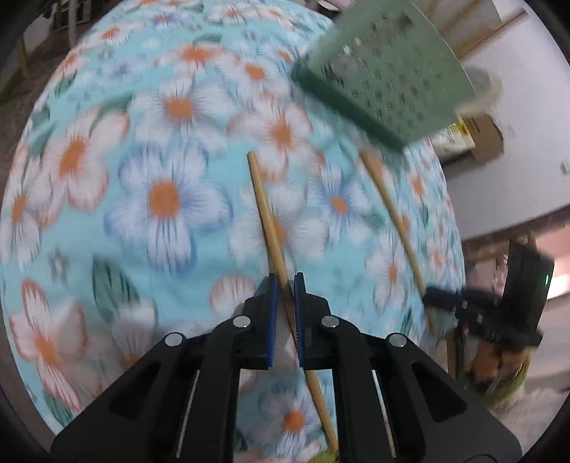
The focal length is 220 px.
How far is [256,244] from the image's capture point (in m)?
0.120

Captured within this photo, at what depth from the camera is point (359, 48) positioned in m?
0.133

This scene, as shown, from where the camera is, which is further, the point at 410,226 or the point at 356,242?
the point at 410,226

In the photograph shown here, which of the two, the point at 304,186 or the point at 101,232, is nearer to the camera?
the point at 101,232

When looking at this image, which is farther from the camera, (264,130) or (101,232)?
(264,130)

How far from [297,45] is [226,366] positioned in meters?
0.295

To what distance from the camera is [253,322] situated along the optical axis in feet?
0.260

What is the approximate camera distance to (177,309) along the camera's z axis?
0.090 meters

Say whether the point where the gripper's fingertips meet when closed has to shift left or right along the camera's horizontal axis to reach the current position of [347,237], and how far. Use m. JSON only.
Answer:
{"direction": "right", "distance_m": 0.045}

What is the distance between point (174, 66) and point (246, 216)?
12.7 cm

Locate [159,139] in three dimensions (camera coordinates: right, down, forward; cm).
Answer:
(-6.9, -4.8, 9.8)

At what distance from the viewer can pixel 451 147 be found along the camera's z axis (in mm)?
1106

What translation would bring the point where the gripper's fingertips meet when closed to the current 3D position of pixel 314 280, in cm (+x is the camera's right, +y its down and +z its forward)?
(1.8, -0.1, 0.3)

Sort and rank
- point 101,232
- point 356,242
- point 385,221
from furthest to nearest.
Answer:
point 385,221, point 356,242, point 101,232

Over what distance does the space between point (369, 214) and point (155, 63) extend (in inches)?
8.47

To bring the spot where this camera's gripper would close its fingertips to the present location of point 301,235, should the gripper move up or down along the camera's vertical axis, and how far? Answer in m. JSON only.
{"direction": "up", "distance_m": 0.029}

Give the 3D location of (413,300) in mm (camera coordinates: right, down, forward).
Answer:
(129, 75, 186)

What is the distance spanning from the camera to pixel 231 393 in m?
0.047

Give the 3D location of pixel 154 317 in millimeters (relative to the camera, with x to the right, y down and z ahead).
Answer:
(-62, 43, 83)

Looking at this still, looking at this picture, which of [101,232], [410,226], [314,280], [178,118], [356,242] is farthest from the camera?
[410,226]

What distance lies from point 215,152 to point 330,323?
0.108 metres

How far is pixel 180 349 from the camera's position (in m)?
0.061

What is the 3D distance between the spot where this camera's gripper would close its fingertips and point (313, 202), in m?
0.057

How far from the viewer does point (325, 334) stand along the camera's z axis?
0.074m

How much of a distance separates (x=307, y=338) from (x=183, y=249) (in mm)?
70

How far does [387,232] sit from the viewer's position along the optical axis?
0.185 meters

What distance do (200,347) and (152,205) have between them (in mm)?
70
